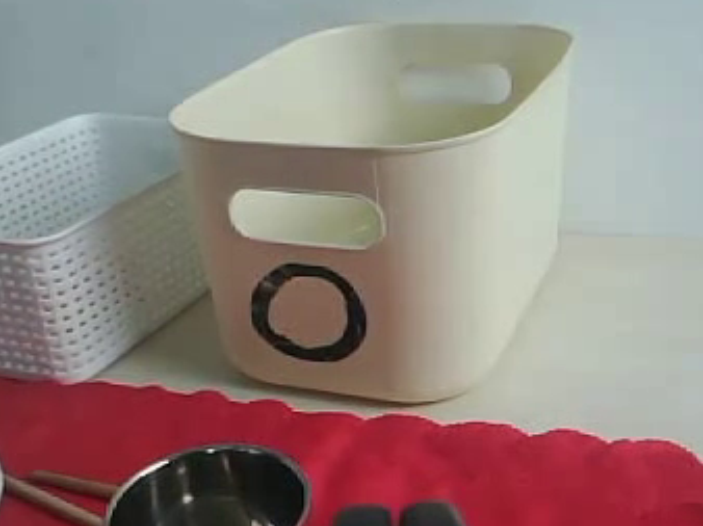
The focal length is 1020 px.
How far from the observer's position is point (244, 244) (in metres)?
0.530

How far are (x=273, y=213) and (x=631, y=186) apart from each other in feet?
0.864

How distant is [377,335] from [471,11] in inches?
10.95

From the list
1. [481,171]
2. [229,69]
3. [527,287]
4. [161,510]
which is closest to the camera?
[161,510]

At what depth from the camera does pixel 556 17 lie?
67.8 cm

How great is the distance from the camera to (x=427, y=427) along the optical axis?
20.04 inches

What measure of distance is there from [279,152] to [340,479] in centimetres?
15.5

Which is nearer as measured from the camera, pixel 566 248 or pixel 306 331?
pixel 306 331

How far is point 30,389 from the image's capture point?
1.932ft

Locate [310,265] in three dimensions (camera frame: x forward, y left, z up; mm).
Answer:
(521, 21, -1)

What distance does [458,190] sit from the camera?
1.587ft

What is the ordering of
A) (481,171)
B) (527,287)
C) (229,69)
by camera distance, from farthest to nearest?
(229,69), (527,287), (481,171)

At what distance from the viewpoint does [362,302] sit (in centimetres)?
51.9

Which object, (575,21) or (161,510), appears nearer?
(161,510)

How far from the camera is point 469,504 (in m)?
0.434

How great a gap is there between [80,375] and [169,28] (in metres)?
0.300

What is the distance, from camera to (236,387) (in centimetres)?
58.1

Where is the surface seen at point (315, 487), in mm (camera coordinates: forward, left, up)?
(468, 17, -103)

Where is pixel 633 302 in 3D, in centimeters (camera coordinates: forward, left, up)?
(62.7, -17.4, -2.4)

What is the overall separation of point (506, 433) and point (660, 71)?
300 mm

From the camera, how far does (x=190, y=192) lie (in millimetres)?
529

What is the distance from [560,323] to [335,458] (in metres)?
0.187

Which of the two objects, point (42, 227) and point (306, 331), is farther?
point (42, 227)
